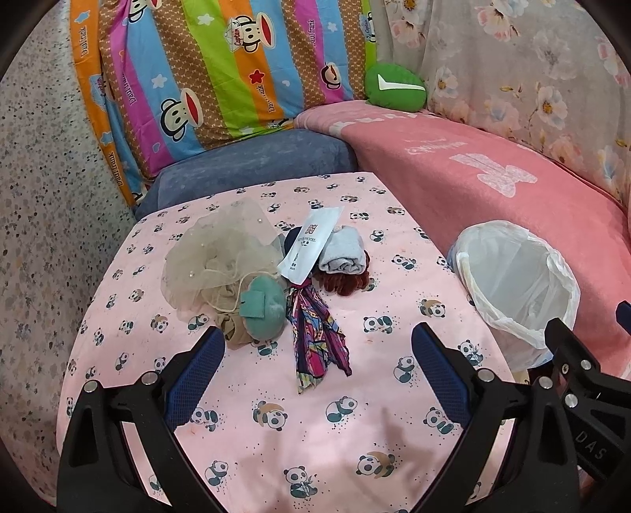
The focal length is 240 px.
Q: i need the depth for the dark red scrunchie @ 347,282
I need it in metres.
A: About 0.306 metres.
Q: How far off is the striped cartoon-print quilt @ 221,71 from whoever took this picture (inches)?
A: Maybe 27.9 inches.
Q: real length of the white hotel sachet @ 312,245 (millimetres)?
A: I make the white hotel sachet @ 312,245 about 109 millimetres.
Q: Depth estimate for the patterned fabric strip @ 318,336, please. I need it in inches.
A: Its depth is about 10.2 inches.
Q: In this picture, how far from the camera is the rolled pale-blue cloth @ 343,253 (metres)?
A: 0.282 metres or so.
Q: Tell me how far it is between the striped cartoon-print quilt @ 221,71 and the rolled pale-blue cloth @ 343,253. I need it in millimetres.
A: 946 millimetres or so.
